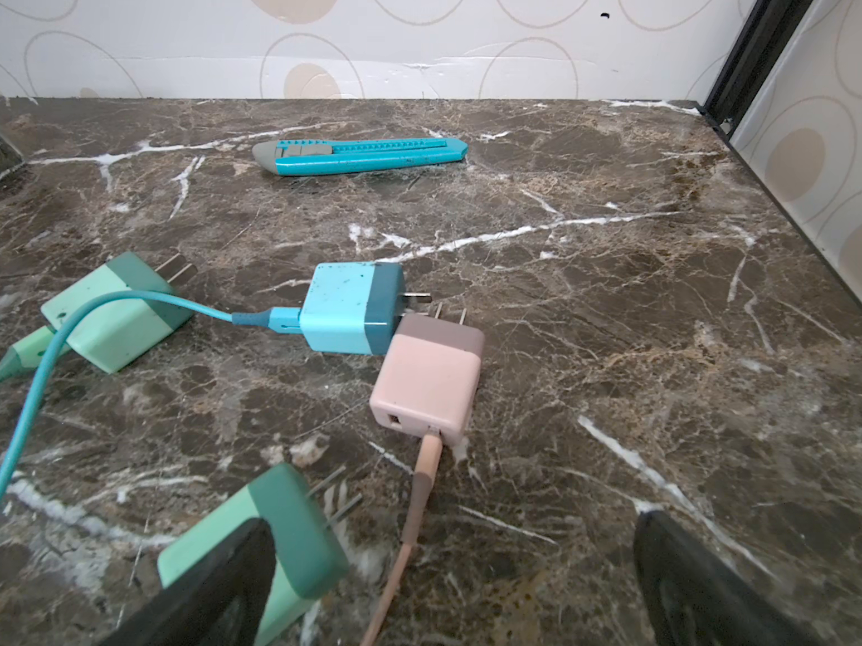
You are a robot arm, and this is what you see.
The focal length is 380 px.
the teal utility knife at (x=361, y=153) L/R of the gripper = left
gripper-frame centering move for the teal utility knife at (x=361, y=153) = 6.6 cm left, 6.6 cm up
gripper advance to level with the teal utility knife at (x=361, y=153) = 23.7 cm
